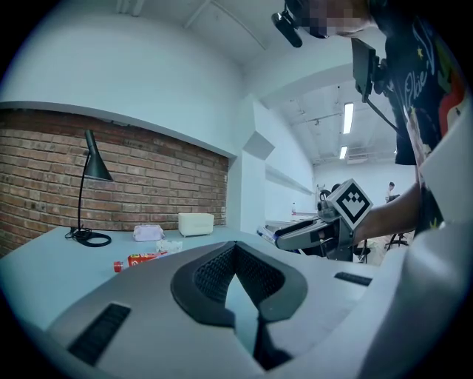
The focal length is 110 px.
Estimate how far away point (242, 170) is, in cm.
98.6
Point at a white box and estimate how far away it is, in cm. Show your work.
Pixel: (193, 224)
Endpoints: (178, 225), (213, 225)
Size in pixels = 213 − 178 = 35 px
Actual size ≈ 20.8 cm
Distance from the camera = focal length × actual size ÷ size in pixels = 110 × 20.8 ÷ 35 = 65.4 cm
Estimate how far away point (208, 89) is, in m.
0.815
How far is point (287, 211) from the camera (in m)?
2.230
